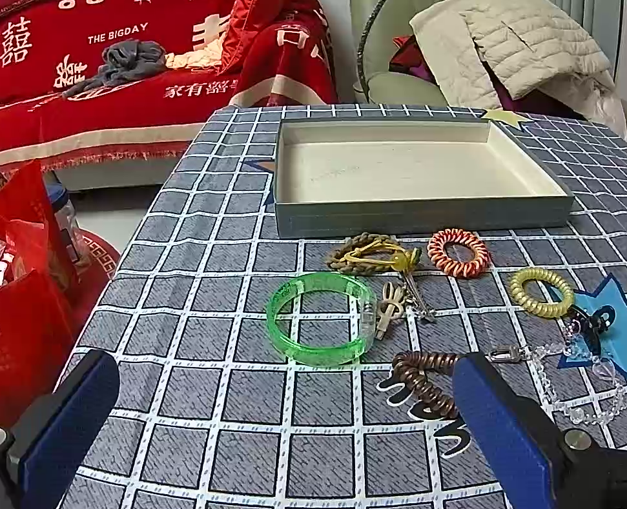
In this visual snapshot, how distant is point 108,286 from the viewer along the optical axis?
0.292m

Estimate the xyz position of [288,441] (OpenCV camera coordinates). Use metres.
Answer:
(-0.012, 0.100, 0.196)

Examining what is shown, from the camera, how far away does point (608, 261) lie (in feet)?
0.992

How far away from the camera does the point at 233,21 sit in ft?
3.713

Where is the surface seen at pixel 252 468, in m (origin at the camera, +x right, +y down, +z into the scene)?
(-0.030, 0.111, 0.183)

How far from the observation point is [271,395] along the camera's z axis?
22.0 cm

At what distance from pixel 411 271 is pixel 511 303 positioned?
0.082 metres

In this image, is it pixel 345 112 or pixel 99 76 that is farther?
pixel 99 76

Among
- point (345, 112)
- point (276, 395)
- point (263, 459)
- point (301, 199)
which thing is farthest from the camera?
point (345, 112)

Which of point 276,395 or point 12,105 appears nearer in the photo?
point 276,395

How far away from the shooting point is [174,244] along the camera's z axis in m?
0.337

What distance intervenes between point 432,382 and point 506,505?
8.9cm

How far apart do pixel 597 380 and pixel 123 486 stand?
11.63 inches

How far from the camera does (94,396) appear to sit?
84 millimetres

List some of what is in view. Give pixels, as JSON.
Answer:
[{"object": "green bangle", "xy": [320, 319]}]

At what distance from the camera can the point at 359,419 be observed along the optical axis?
0.207m

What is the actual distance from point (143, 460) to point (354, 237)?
0.229 m

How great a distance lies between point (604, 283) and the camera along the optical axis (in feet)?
0.919
